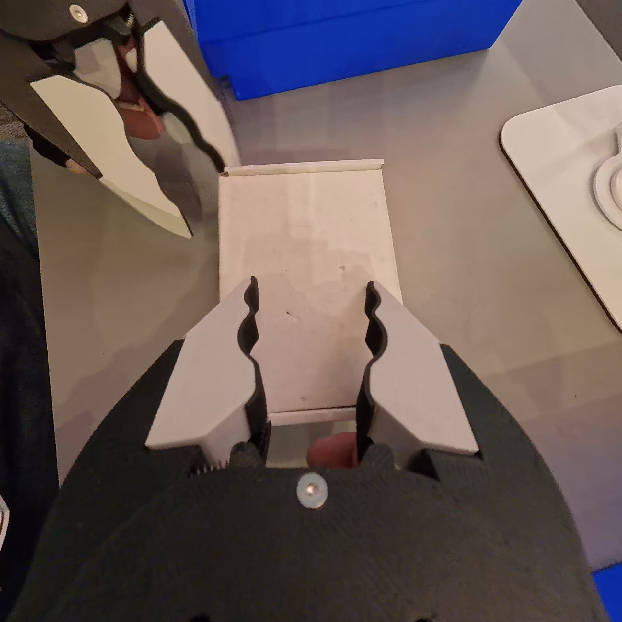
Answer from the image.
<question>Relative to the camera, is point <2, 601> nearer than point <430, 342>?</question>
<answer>no</answer>
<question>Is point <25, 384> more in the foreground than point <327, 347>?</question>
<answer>no</answer>
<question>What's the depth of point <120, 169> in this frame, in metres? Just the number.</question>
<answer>0.146</answer>
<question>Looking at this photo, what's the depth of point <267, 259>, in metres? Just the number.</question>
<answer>0.155</answer>
